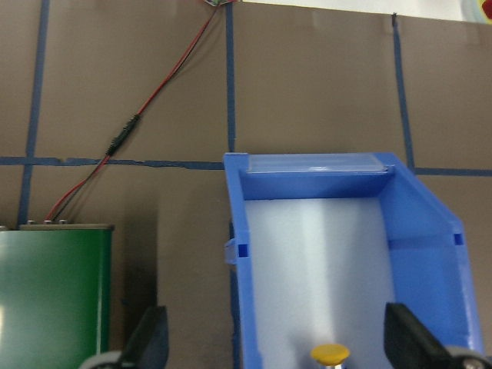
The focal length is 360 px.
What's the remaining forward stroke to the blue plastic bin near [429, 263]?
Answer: approximately 18.2 cm
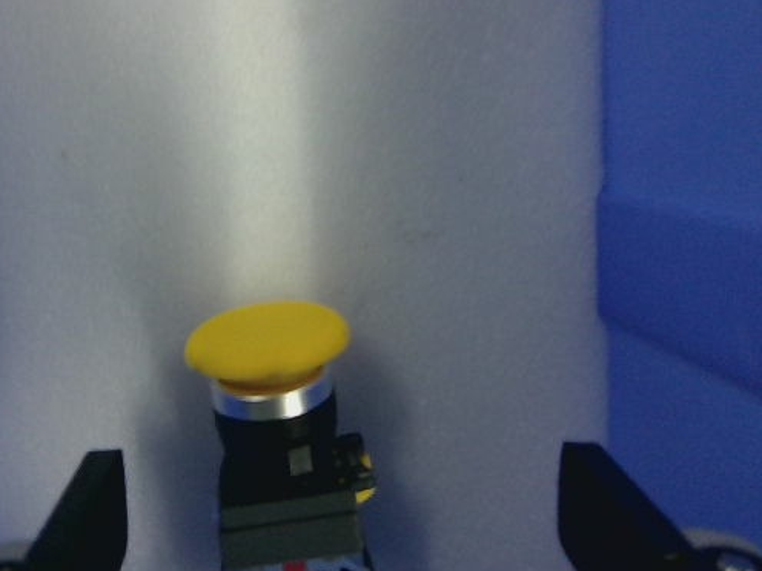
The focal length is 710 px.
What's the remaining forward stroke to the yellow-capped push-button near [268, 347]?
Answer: approximately 0.8 cm
